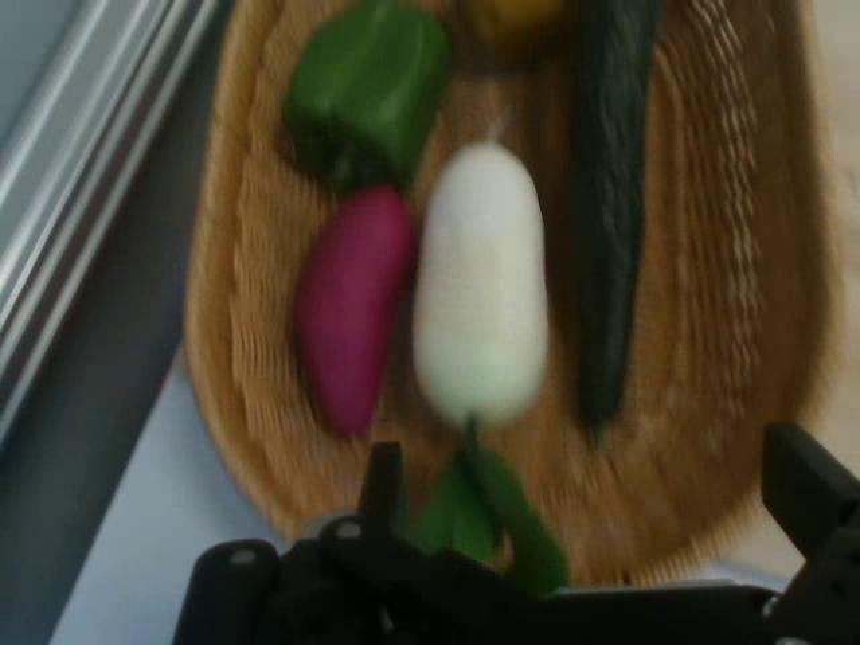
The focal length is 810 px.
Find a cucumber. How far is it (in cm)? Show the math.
Location: (620, 27)
Opposite edges: (573, 215), (642, 220)
Size in the image = √((642 − 573)² + (220 − 215)²) = 69 px
Physical size ≈ 3.0 cm
Distance = focal length × physical size / size in the image = 810 × 3.0 / 69 = 35.2 cm
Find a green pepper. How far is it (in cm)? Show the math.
Location: (371, 73)
Opposite edges: (296, 70), (433, 118)
Size in the image = √((433 − 296)² + (118 − 70)²) = 145 px
Physical size ≈ 6.8 cm
Distance = focal length × physical size / size in the image = 810 × 6.8 / 145 = 38.0 cm
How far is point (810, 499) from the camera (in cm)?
14.8
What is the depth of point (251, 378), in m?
0.358
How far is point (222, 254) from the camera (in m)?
0.358
